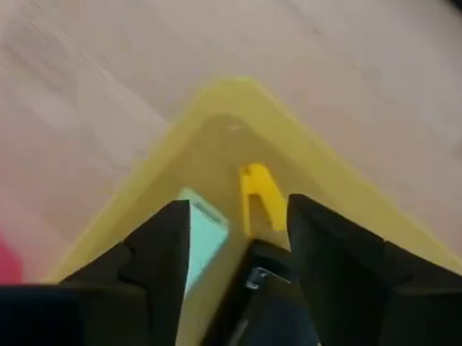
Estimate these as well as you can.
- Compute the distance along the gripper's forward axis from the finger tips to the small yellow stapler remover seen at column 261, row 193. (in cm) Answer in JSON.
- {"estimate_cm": 8.5}
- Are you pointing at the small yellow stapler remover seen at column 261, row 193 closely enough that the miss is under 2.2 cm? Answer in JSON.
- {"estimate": false}
